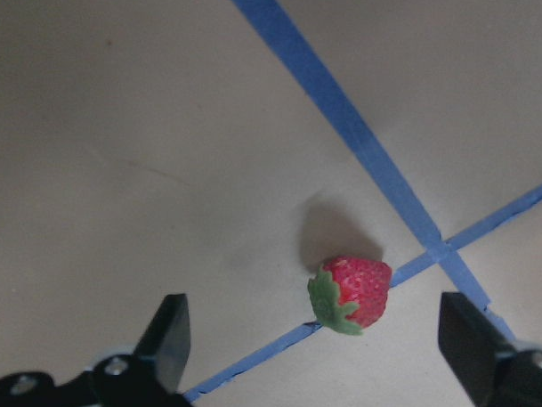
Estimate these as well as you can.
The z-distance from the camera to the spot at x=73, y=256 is 16.8 centimetres.
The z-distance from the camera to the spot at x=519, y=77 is 14.5 centimetres.
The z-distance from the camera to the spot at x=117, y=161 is 14.6 centimetres.
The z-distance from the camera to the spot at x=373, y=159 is 15.6 centimetres.
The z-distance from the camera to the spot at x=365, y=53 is 13.4 centimetres.
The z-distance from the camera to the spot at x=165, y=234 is 16.6 centimetres.
